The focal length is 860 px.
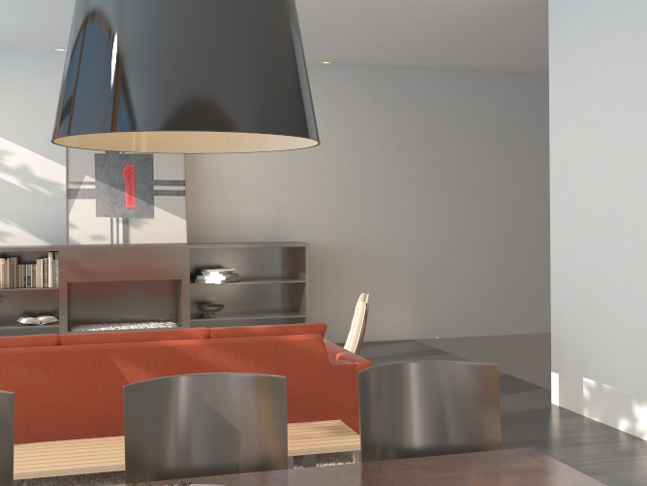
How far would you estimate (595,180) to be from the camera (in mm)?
5984

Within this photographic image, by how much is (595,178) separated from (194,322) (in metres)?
4.76

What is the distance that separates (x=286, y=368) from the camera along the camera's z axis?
4651 millimetres

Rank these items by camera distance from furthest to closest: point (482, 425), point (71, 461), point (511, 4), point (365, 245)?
point (365, 245) > point (511, 4) > point (71, 461) > point (482, 425)

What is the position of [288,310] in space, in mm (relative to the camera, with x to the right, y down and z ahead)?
(-386, 738, 9416)

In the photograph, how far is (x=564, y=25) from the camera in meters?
6.32

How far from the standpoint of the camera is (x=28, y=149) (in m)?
8.83

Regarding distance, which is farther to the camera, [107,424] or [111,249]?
[111,249]

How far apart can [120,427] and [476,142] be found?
265 inches

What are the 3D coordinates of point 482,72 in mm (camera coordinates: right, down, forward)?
(1903, -2037, 10187)

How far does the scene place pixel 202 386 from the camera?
2.63 meters

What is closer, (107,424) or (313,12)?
(107,424)

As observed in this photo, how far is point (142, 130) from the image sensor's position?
1.57 metres

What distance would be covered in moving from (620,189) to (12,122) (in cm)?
607

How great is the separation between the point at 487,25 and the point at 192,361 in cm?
462

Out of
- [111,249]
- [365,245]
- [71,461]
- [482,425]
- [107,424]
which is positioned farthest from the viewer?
[365,245]

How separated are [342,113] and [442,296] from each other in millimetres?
2433

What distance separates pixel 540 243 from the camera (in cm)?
1046

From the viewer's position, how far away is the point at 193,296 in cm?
918

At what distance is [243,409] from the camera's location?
263 cm

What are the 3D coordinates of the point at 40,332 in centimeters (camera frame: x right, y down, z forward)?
(-288, 90, 877)

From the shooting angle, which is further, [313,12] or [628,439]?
[313,12]

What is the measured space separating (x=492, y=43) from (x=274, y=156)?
8.76 feet
